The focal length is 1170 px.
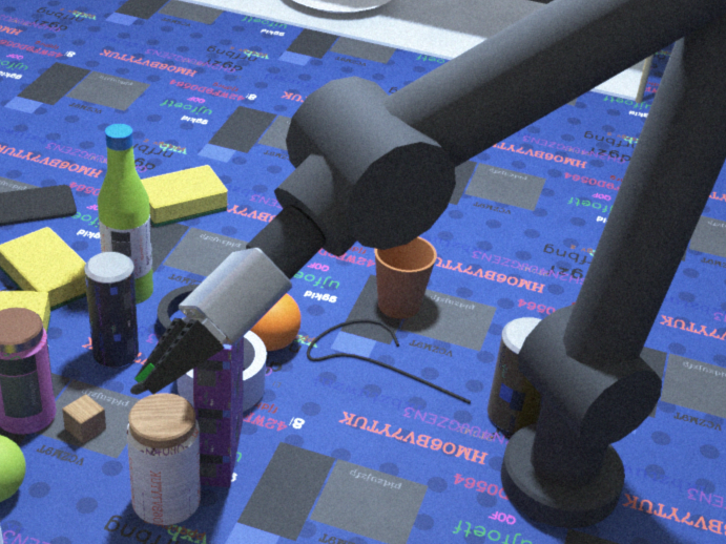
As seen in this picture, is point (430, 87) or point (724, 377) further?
point (724, 377)

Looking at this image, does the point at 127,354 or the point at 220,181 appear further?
the point at 220,181

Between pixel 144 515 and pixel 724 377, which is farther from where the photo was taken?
pixel 724 377

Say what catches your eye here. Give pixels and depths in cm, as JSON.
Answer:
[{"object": "jar", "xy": [19, 370], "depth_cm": 119.2}, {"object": "can", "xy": [111, 309], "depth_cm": 128.7}]

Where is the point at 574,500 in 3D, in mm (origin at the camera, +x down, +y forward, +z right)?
(233, 1196, 215)

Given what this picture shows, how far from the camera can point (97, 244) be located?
1.53 meters

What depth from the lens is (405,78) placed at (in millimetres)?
1933

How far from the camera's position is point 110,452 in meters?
1.25

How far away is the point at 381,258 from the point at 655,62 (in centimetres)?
83.8

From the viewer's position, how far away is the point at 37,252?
1447mm

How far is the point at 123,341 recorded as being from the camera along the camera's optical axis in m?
1.32

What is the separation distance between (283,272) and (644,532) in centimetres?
55.0

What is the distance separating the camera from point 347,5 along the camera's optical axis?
2.10 metres

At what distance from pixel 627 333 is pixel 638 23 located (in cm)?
31.7

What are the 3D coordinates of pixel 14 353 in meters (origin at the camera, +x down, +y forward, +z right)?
(0.082, 1.183, -0.353)

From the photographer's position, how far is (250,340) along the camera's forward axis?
4.362 feet

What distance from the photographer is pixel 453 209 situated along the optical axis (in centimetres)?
164.8

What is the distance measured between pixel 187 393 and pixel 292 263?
17.76 inches
